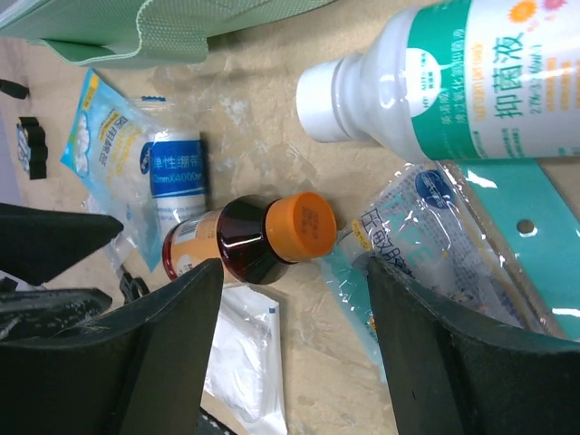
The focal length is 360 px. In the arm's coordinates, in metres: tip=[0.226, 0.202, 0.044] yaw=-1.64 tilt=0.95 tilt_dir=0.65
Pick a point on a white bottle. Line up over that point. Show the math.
White bottle: at (462, 79)
Going straight down, the gripper lands at: (293, 265)
Offset right in the picture ≈ 0.066 m
Offset up in the picture ≈ 0.065 m
Picture right, in the arm's axes = (cos(yaw), sin(yaw)) = (cos(-1.64), sin(-1.64)) = (-0.069, -0.998)
Picture up, in the arm's axes = (-sin(yaw), cos(yaw)) = (0.998, -0.069)
Move = offset right × picture right + offset up × picture up = 0.066 × (-0.069, -0.998) + 0.065 × (0.998, -0.069) = (0.060, -0.070) m
Goal = tip + move = (0.226, 0.202) + (0.060, -0.070) = (0.286, 0.132) m
Length of the move = √(0.060² + (-0.070)²) = 0.092 m
Lined up already (within 0.02 m)? 0.092 ≥ 0.02, so no
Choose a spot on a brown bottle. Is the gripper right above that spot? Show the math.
Brown bottle: at (258, 236)
Going straight down, the gripper lands at: (293, 265)
Offset right in the picture ≈ -0.012 m
Offset up in the picture ≈ 0.012 m
Picture right, in the arm's axes = (cos(yaw), sin(yaw)) = (cos(-1.64), sin(-1.64)) = (-0.069, -0.998)
Picture up, in the arm's axes = (-sin(yaw), cos(yaw)) = (0.998, -0.069)
Move = offset right × picture right + offset up × picture up = -0.012 × (-0.069, -0.998) + 0.012 × (0.998, -0.069) = (0.013, 0.011) m
Goal = tip + move = (0.226, 0.202) + (0.013, 0.011) = (0.239, 0.213) m
Length of the move = √(0.013² + 0.011²) = 0.017 m
Lined up (within 0.02 m)? 0.017 < 0.02, so yes
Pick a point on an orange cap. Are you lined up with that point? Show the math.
Orange cap: at (301, 222)
Going straight down, the gripper lands at: (293, 265)
Offset right in the picture ≈ 0.007 m
Offset up in the picture ≈ 0.020 m
Picture right, in the arm's axes = (cos(yaw), sin(yaw)) = (cos(-1.64), sin(-1.64)) = (-0.069, -0.998)
Picture up, in the arm's axes = (-sin(yaw), cos(yaw)) = (0.998, -0.069)
Move = offset right × picture right + offset up × picture up = 0.007 × (-0.069, -0.998) + 0.020 × (0.998, -0.069) = (0.019, -0.008) m
Goal = tip + move = (0.226, 0.202) + (0.019, -0.008) = (0.245, 0.194) m
Length of the move = √(0.019² + (-0.008)²) = 0.021 m
Lined up (within 0.02 m)? 0.021 ≥ 0.02, so no
